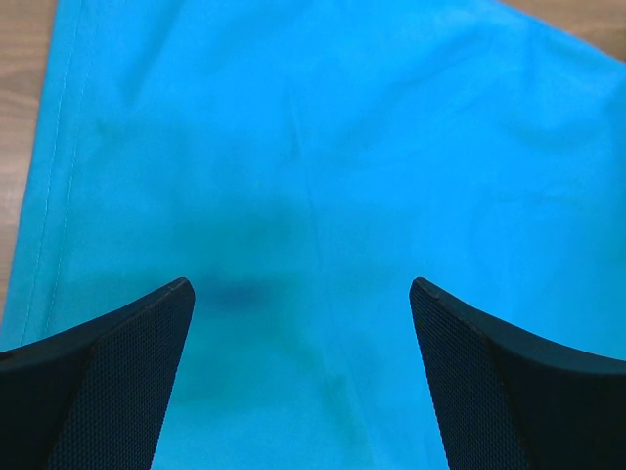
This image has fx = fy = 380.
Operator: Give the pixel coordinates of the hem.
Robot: column 49, row 196
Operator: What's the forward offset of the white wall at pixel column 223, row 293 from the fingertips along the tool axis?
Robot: no white wall in this image
